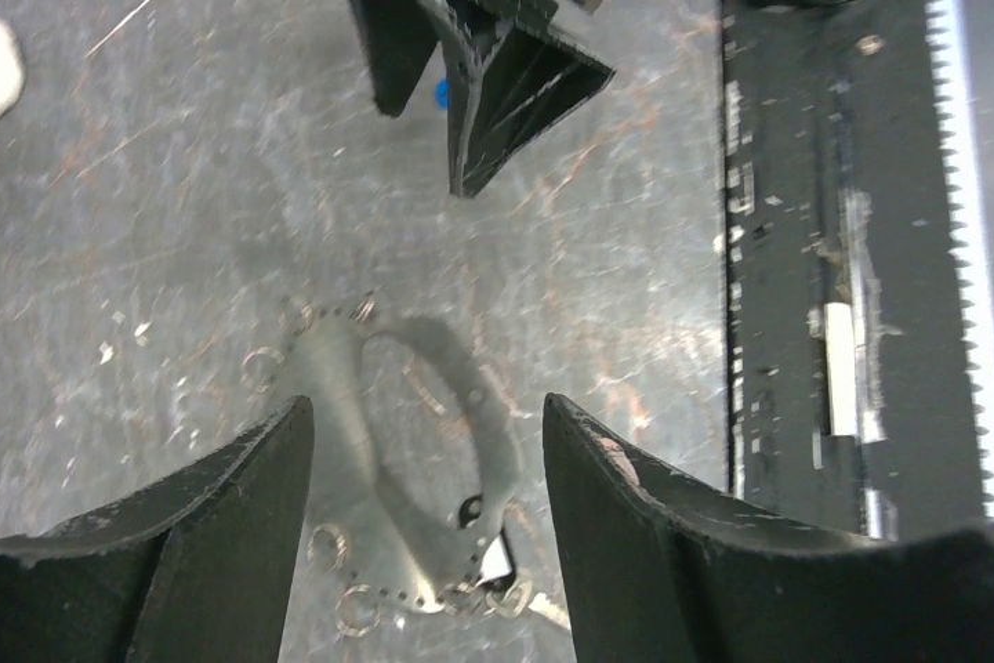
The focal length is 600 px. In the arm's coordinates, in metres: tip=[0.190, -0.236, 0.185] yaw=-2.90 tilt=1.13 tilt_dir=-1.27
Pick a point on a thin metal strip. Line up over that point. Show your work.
Thin metal strip: at (982, 373)
Going straight down, the gripper lands at: (475, 447)
Offset right in the picture ≈ 0.256 m
Offset up in the picture ≈ 0.032 m
Picture right, in the arm's axes = (cos(yaw), sin(yaw)) = (cos(-2.90), sin(-2.90)) = (-0.971, -0.239)
Picture up, in the arm's axes = (-sin(yaw), cos(yaw)) = (0.239, -0.971)
Move = offset right × picture right + offset up × picture up = 0.256 × (-0.971, -0.239) + 0.032 × (0.239, -0.971) = (-0.241, -0.092) m
Goal = tip + move = (0.190, -0.236) + (-0.241, -0.092) = (-0.051, -0.328) m
Distance to move = √((-0.241)² + (-0.092)²) = 0.258 m
Lined up to begin with (within 0.02 m)? 0.258 ≥ 0.02, so no
